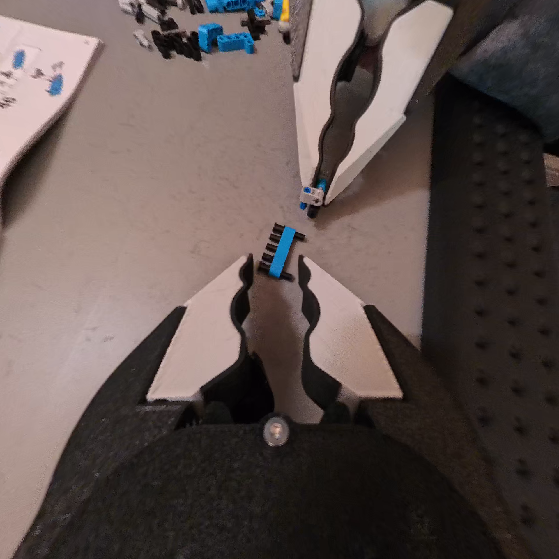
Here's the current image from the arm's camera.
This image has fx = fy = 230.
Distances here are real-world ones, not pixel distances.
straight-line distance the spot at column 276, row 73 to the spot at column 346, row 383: 27.1 cm
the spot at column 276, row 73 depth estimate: 22.0 cm
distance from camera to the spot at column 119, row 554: 3.7 cm
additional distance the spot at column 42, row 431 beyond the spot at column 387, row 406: 6.2 cm
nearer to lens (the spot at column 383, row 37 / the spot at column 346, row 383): the spot at column 346, row 383
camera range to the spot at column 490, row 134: 20.6 cm
